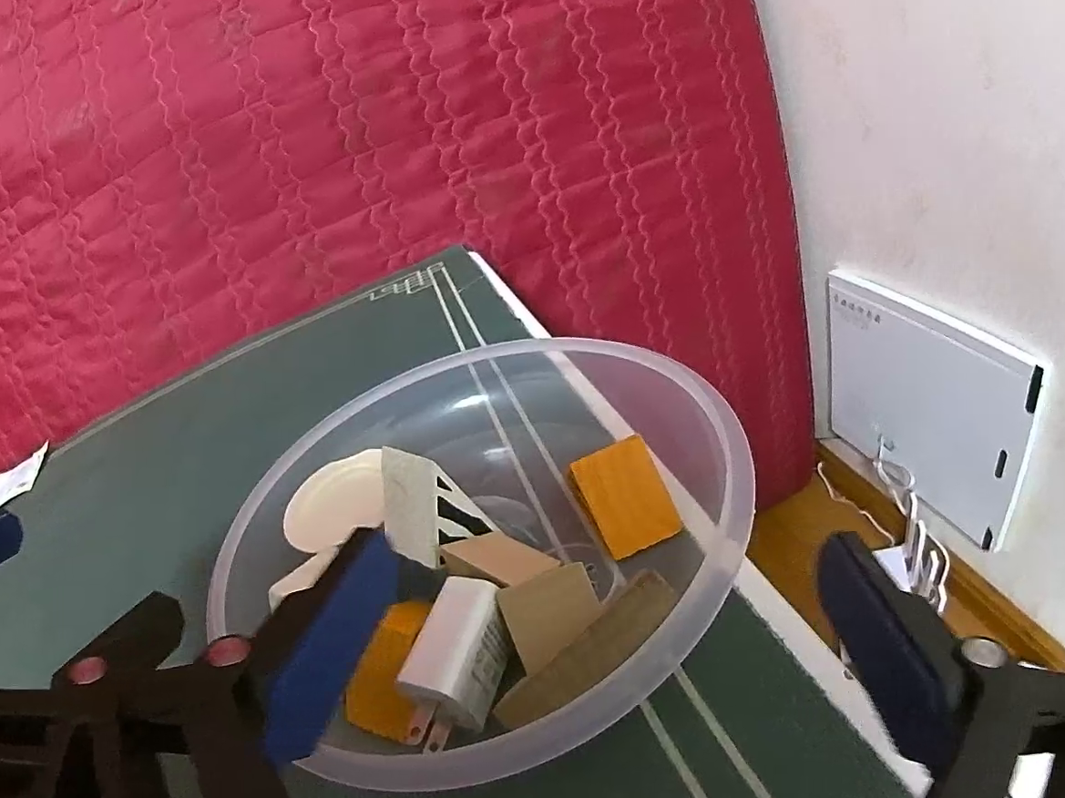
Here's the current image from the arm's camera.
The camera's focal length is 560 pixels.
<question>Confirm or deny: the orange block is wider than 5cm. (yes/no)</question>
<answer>no</answer>
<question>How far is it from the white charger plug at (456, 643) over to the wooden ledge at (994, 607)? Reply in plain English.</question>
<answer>Best guess: 91.0cm.</answer>
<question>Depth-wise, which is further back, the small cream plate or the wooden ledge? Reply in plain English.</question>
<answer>Farther: the wooden ledge</answer>
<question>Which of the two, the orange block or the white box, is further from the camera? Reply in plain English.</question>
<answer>The white box is the more distant one.</answer>
